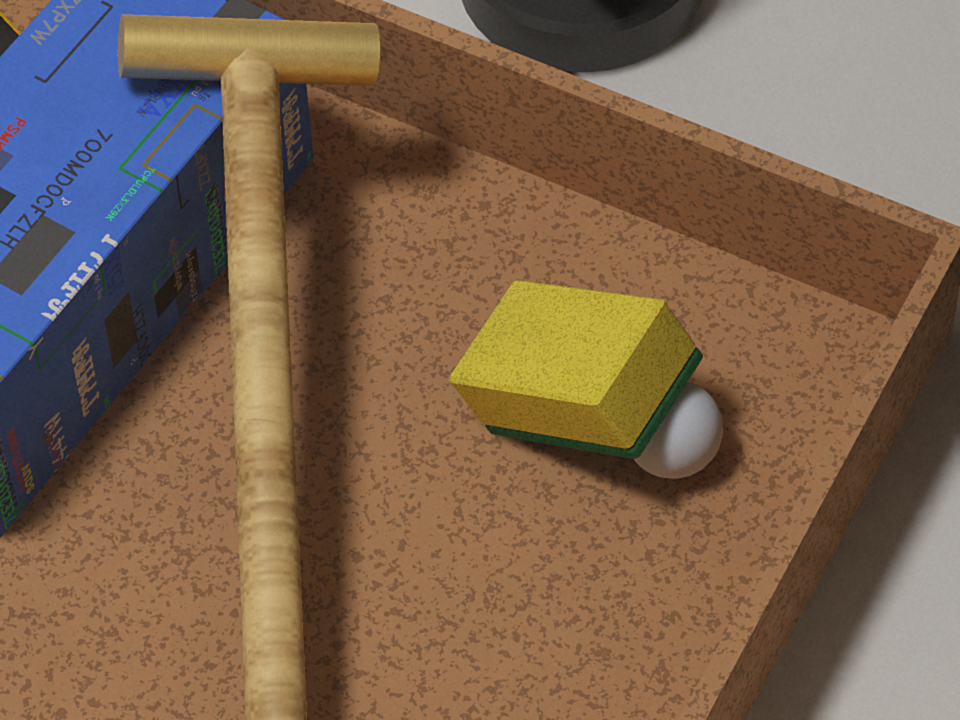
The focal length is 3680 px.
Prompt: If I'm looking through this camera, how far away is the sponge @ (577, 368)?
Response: About 1.54 m

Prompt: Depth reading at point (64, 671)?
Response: About 1.54 m

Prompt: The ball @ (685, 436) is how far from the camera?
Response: About 1.56 m

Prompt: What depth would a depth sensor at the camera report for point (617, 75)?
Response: About 1.71 m

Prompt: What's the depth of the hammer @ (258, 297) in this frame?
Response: About 1.53 m

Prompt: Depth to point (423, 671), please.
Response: About 1.54 m

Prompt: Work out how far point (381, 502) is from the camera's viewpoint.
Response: About 1.58 m

